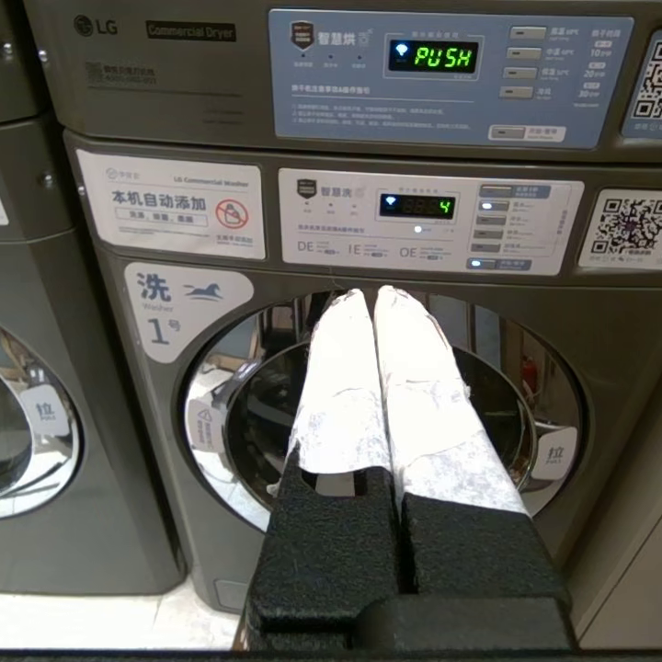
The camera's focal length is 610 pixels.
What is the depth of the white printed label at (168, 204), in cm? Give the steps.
Actual span ≈ 18.3 cm
Endpoints: (89, 197), (262, 213)
Span in pixels = √((262 − 89)² + (213 − 197)²) = 174 px
Depth = focal length × actual span / span in pixels = 610 × 18.3 / 174 = 64.2 cm
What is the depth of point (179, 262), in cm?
64.8
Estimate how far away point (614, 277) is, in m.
0.610
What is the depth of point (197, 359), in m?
0.744
